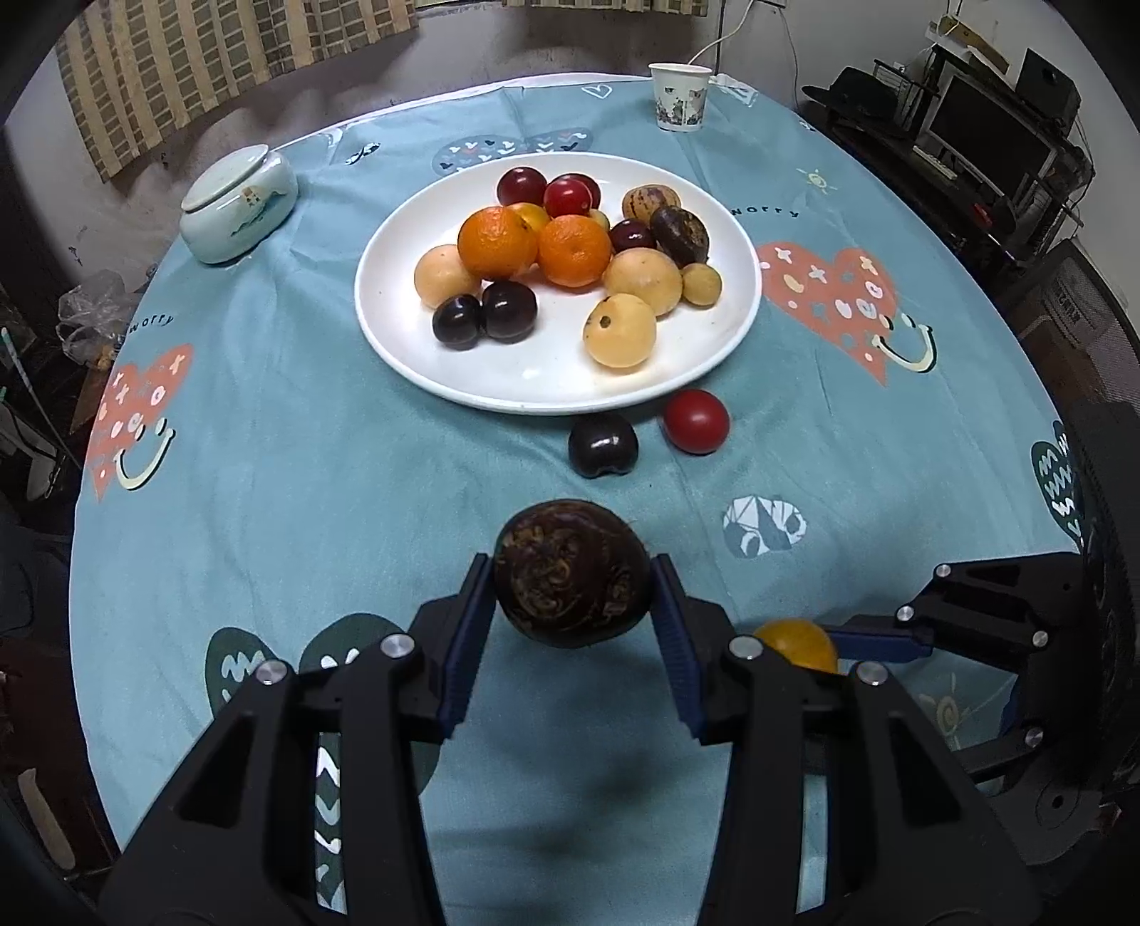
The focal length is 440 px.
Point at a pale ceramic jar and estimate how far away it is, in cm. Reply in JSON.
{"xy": [243, 194], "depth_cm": 26.1}
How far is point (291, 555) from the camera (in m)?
0.19
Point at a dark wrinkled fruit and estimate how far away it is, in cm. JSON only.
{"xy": [571, 567], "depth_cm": 10.4}
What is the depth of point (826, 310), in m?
0.26
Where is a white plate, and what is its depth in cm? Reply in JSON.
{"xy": [543, 374], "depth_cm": 23.0}
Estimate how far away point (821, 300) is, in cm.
26.7
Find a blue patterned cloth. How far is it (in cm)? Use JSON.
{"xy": [306, 490], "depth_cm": 20.4}
